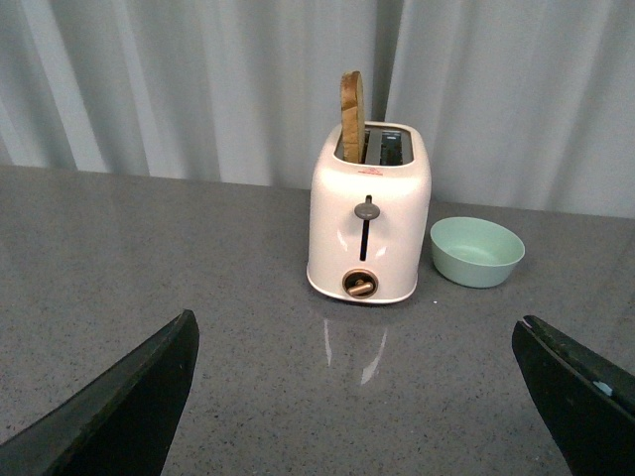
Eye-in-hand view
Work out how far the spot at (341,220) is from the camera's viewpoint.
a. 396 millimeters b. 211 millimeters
a
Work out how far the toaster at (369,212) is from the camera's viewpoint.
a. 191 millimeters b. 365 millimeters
b
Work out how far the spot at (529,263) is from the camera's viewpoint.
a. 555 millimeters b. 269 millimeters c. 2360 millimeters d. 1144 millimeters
a
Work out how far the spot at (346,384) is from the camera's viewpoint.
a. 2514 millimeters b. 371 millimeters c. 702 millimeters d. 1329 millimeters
b
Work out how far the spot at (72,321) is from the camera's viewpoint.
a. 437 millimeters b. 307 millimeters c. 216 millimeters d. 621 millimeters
a
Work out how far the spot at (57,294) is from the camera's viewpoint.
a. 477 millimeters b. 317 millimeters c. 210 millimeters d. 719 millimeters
a
